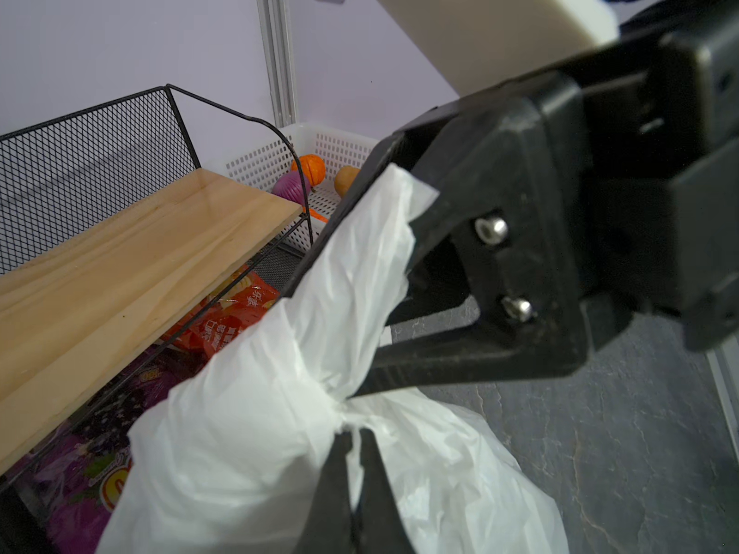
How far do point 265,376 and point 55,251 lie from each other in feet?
0.98

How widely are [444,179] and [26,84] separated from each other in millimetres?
461

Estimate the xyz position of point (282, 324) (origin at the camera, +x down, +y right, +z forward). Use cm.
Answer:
(1.2, -2.3, 8.1)

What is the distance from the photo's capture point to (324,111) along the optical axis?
0.61m

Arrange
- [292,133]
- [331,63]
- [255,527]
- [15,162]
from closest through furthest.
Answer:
[255,527]
[15,162]
[331,63]
[292,133]

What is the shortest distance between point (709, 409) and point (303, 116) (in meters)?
0.73

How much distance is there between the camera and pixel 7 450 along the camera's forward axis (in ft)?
0.49

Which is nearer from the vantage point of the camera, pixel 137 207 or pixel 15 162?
pixel 15 162

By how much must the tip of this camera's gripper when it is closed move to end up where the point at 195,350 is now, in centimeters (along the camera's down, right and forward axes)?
(1.6, -16.0, 19.3)

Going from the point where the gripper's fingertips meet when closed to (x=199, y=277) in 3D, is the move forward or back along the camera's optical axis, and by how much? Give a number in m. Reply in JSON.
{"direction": "forward", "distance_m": 0.142}

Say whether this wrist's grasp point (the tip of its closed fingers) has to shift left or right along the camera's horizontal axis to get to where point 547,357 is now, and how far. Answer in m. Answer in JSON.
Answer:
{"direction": "right", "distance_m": 0.053}

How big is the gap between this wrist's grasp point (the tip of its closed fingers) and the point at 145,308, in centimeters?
19.7

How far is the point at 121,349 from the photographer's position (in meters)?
0.19

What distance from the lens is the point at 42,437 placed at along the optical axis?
158 mm

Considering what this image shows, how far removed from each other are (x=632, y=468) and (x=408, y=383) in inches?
14.82

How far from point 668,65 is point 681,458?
1.434 feet

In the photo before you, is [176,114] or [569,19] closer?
[569,19]

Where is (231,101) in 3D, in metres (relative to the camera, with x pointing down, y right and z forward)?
(-0.285, -0.242, 0.520)

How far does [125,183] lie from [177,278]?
0.452 ft

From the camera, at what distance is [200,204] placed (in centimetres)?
30.3

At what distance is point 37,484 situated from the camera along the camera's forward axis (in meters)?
0.22

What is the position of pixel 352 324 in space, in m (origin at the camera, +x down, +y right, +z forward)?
(0.011, -0.005, 0.078)

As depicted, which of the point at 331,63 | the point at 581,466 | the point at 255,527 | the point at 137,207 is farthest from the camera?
the point at 331,63

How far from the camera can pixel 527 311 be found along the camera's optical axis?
0.265 feet

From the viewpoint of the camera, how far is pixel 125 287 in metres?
0.23

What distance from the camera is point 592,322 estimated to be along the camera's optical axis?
0.268 feet

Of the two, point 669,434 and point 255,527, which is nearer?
point 255,527
